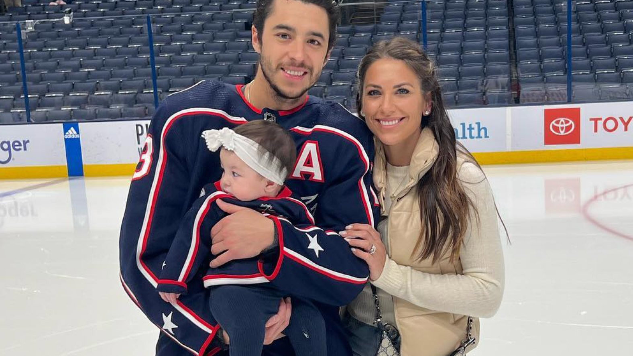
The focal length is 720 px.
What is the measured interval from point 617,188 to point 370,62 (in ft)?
19.8

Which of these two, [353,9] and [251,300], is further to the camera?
[353,9]

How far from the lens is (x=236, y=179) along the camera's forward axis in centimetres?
145

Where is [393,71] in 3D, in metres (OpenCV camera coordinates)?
(0.17, -0.23, 1.57)

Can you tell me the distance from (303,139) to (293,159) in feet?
0.20

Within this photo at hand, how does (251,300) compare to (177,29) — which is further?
(177,29)

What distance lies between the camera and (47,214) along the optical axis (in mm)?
7011

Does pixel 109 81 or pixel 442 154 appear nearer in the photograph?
pixel 442 154

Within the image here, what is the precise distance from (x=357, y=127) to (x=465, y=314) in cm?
46

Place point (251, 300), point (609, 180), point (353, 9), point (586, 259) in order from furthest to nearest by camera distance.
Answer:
point (353, 9) → point (609, 180) → point (586, 259) → point (251, 300)

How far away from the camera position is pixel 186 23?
10056 mm

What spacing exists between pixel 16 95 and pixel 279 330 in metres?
8.98

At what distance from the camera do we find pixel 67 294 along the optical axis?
179 inches

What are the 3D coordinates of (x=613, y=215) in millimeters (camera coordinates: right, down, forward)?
(2427, 304, 5882)

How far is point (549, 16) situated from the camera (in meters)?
8.85

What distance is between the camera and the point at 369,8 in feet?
29.1

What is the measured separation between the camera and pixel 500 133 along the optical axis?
870 cm

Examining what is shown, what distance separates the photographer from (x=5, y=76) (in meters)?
9.81

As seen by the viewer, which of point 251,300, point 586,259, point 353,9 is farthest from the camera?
point 353,9

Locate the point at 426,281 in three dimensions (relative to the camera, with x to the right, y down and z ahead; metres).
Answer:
(0.23, 0.22, 1.51)

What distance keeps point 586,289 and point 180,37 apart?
7111 mm

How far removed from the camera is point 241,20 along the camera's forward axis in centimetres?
952

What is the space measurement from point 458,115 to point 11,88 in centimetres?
588
